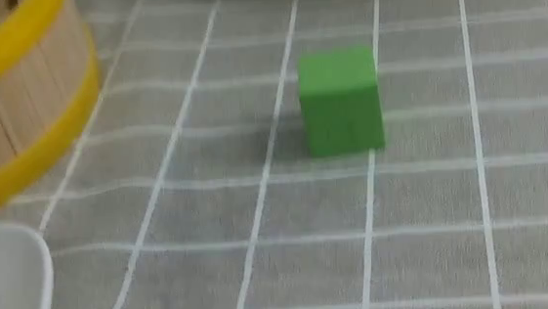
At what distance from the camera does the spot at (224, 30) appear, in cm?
About 50.2cm from the camera.
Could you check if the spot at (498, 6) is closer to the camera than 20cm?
no
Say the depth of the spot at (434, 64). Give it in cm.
Somewhere near 43.9cm.
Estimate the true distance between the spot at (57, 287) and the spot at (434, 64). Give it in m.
Just about 0.207m.
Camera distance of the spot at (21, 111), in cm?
About 41.1cm from the camera.
